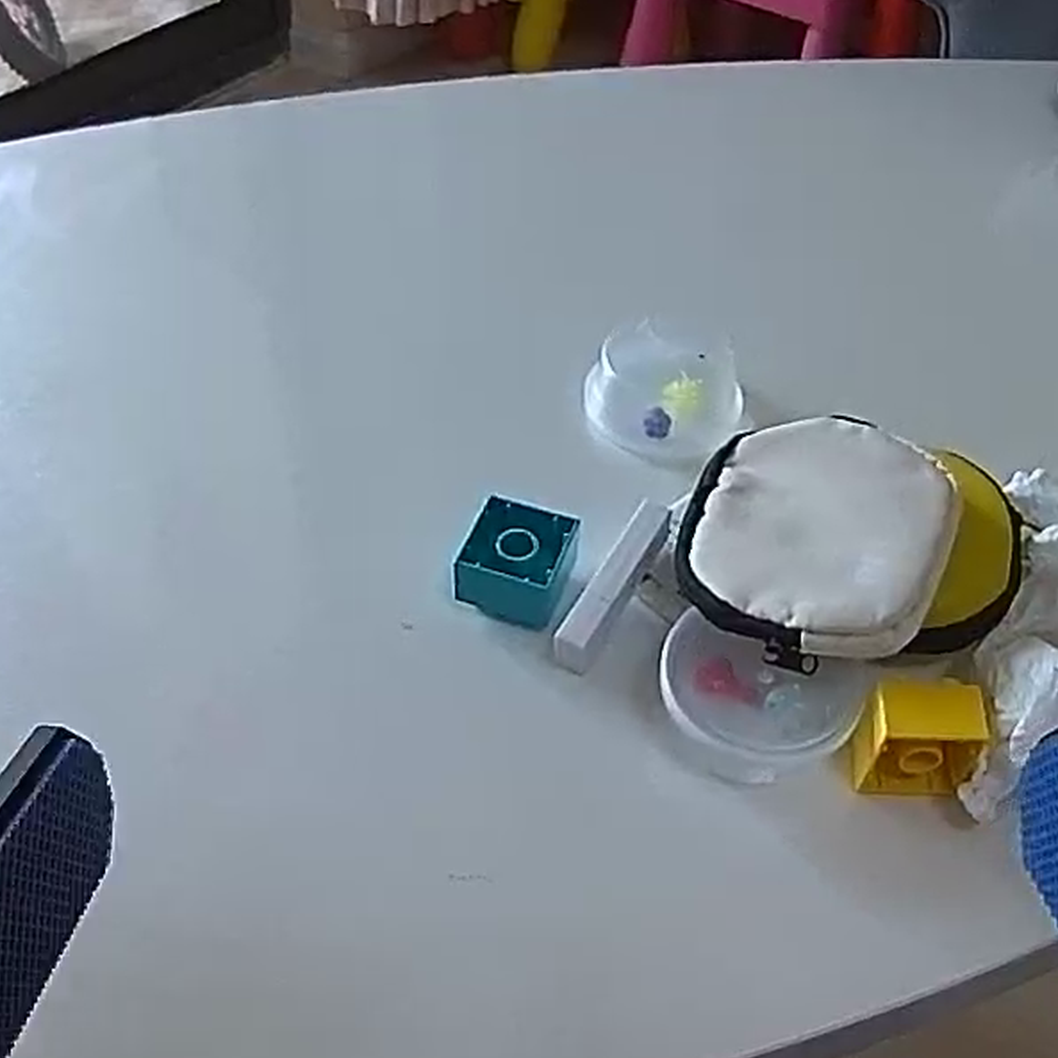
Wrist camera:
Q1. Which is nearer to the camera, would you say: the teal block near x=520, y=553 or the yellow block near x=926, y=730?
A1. the yellow block

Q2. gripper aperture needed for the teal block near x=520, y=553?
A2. roughly 3.6 centimetres

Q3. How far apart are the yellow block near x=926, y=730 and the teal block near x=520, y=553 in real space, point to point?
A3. roughly 13.8 centimetres

